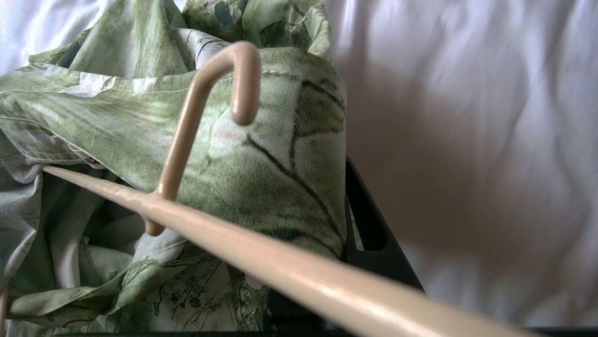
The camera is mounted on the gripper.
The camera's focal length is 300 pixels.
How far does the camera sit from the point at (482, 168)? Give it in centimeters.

From the lens, the point at (482, 168) is about 20 cm away.

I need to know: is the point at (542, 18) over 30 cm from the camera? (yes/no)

no

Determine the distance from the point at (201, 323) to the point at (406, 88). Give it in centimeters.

The point at (201, 323) and the point at (406, 88) are 23 cm apart.

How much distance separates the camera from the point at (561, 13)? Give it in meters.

The point at (561, 13) appears at a camera distance of 0.19 m.

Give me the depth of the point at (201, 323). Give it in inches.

The camera sees the point at (201, 323) at a depth of 9 in.

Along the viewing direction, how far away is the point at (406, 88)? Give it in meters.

In this image, the depth of the point at (406, 88) is roughly 0.22 m.

